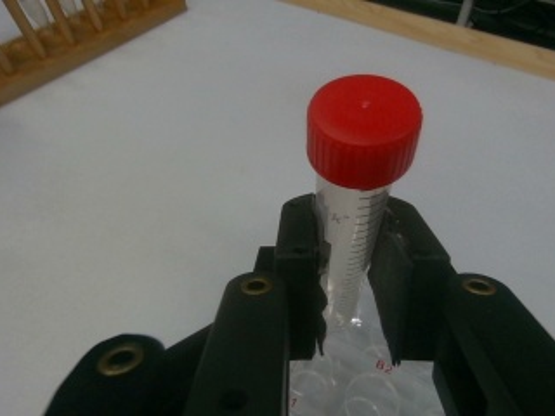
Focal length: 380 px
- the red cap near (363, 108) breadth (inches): 0.6
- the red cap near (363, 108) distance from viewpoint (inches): 2.1
